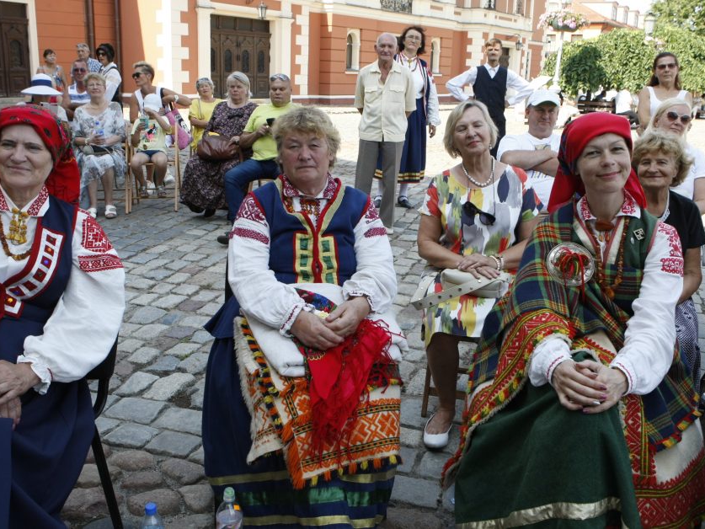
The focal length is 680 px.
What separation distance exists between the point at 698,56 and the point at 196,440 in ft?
81.5

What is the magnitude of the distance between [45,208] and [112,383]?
1605 mm

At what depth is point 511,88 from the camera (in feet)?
29.4

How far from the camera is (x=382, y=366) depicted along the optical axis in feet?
8.86

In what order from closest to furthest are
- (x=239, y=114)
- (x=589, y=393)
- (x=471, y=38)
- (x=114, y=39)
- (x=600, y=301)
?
(x=589, y=393) → (x=600, y=301) → (x=239, y=114) → (x=114, y=39) → (x=471, y=38)

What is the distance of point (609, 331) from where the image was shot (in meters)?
2.62

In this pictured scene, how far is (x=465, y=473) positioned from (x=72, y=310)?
5.15ft

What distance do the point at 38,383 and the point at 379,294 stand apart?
135cm

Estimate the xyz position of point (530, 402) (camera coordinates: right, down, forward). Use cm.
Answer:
(63, 49, 241)

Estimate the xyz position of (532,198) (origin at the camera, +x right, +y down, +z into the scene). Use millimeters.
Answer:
(954, -350, 3579)

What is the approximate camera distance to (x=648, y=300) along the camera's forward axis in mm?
2546

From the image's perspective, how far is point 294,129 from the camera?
2.93m

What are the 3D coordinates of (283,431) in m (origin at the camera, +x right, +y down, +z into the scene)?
(-0.25, 0.61, 2.47)

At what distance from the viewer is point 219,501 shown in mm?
2757

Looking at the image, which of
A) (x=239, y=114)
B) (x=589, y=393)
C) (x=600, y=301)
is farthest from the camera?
(x=239, y=114)

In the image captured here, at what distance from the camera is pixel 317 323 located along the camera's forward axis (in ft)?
8.70

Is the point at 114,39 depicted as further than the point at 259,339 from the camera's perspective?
Yes

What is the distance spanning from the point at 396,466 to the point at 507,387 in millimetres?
536

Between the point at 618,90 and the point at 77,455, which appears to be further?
the point at 618,90

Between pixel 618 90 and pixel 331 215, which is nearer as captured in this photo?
pixel 331 215

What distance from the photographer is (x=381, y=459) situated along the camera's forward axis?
2576 millimetres

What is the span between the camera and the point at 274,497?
2.68m

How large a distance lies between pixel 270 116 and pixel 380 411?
4878mm
